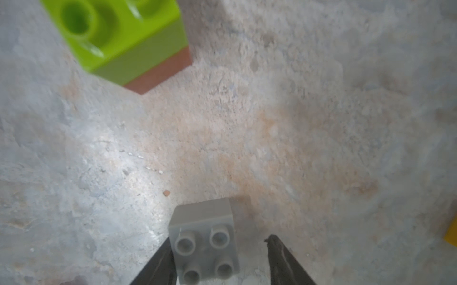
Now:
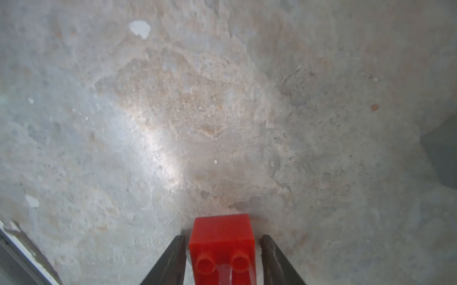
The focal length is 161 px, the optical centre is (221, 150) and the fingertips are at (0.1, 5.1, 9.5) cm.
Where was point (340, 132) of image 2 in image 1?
[142, 214]
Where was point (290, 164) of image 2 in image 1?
[105, 244]
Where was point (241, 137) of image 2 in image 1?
[52, 227]
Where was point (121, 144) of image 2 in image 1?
out of view
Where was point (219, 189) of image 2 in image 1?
[42, 273]
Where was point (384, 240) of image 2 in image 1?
out of view
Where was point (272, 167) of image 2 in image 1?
[89, 249]
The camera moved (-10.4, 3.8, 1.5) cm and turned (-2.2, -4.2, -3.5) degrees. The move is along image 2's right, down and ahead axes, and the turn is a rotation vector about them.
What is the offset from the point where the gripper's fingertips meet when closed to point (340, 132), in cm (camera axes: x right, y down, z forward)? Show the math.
Same point in image 1: (142, 214)
Lens distortion: small
Without the rotation = (142, 214) rotated by (2.2, 4.2, 3.5) degrees = (154, 201)
Shift in x = 154 - 340 = -186 px
Pixels from centre = 154 - 221 = -67 px
Depth = (focal length * move right - pixels from centre * move ahead) / shift = (161 * (-10.4) - (-67) * 1.5) / (-186) = (-1674.4 - (-100.5)) / (-186) = -1573.9 / (-186) = 8.5 cm
Right of the camera = (x - centre x) * depth / focal length = (340 - 221) * 8.5 / 161 = 6.3 cm
Down from the camera = (y - centre y) * depth / focal length = (132 - 150) * 8.5 / 161 = -1.0 cm
From the fingertips = (right, down, depth) - fingertips = (6.3, -1.0, 8.5) - (0.1, 5.1, 9.5) = (6.2, -6.1, -1.0) cm
Between the fingers? no
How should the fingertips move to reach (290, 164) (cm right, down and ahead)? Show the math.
Same point in image 1: (105, 244)
Lens distortion: small
Without the rotation = (105, 244) rotated by (2.2, 4.2, 3.5) degrees = (119, 225)
Shift in x = 119 - 290 = -171 px
Pixels from centre = 119 - 221 = -102 px
Depth = (focal length * move right - pixels from centre * move ahead) / shift = (161 * (-10.4) - (-102) * 1.5) / (-171) = (-1674.4 - (-153)) / (-171) = -1521.4 / (-171) = 8.9 cm
Right of the camera = (x - centre x) * depth / focal length = (290 - 221) * 8.9 / 161 = 3.8 cm
Down from the camera = (y - centre y) * depth / focal length = (164 - 150) * 8.9 / 161 = 0.8 cm
From the fingertips = (right, down, depth) - fingertips = (3.8, 0.8, 8.9) - (0.1, 5.1, 9.5) = (3.7, -4.3, -0.6) cm
Between the fingers? no
